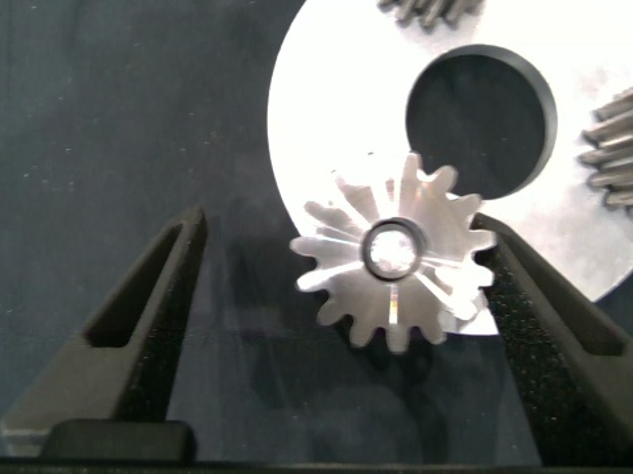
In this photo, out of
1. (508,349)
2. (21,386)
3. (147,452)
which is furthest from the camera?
(21,386)

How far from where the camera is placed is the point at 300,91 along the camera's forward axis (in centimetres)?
13.8

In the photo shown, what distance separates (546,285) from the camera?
97 mm

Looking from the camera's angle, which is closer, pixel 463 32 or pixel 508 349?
pixel 508 349

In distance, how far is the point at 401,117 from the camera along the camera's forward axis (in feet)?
0.460

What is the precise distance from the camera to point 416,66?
141 mm

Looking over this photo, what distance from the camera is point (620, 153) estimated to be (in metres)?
0.132

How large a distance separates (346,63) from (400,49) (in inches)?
0.73

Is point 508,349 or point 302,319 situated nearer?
point 508,349

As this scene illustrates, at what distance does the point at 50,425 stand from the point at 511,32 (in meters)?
0.162

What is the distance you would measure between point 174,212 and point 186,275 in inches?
1.75

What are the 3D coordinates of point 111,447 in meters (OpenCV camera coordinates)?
(-0.029, 0.030, 0.059)

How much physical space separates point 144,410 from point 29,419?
0.017 meters

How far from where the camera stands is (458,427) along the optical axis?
0.471ft

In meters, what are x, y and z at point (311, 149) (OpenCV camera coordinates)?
(-0.002, -0.028, 0.138)

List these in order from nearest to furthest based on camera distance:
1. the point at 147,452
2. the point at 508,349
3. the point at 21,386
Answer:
the point at 147,452 < the point at 508,349 < the point at 21,386

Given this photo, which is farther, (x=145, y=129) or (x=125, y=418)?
(x=145, y=129)

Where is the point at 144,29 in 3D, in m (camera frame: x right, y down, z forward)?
(-0.057, -0.068, 0.137)

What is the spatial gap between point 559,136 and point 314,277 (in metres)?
0.101

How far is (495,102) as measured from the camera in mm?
147

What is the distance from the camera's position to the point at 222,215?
0.455 feet

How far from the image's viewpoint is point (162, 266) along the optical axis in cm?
10.1
